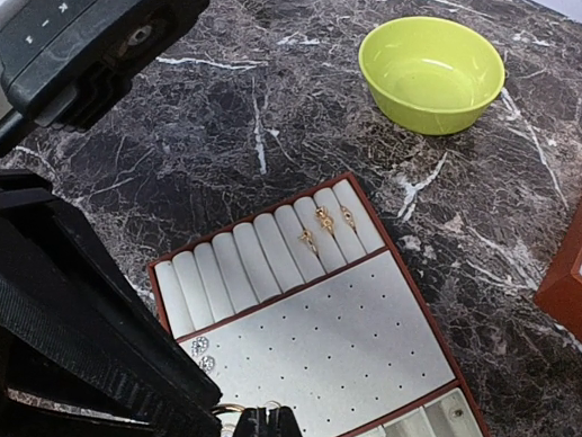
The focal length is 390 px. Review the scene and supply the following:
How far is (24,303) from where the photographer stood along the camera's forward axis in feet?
0.204

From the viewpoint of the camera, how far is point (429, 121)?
25.3 centimetres

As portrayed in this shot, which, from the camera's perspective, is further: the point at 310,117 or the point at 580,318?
the point at 310,117

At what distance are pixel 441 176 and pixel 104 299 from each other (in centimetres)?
24.8

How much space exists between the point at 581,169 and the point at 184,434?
33.0 centimetres

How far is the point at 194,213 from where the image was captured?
295 mm

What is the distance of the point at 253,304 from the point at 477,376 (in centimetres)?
14.8

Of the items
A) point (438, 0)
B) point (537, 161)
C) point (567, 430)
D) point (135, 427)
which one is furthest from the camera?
point (438, 0)

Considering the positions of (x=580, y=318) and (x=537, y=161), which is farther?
(x=537, y=161)

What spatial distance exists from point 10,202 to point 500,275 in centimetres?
26.5

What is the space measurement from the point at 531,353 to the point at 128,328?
235 mm

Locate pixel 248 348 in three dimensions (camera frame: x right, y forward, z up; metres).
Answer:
(-0.025, 0.217, -0.076)

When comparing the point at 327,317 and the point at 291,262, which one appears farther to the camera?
the point at 291,262

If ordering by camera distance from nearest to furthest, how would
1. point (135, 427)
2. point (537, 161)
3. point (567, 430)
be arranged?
1. point (135, 427)
2. point (567, 430)
3. point (537, 161)

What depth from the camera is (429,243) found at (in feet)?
0.828

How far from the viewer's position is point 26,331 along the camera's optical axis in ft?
0.207

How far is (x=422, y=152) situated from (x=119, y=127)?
0.945 feet

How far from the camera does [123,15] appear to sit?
0.066 m

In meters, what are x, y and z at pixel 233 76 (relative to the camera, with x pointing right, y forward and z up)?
(-0.056, 0.363, 0.141)

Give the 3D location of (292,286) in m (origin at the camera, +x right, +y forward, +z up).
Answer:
(0.001, 0.232, -0.041)

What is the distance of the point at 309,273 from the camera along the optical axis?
235mm

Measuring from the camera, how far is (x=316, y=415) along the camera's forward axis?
0.193m

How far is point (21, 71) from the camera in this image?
0.063 meters
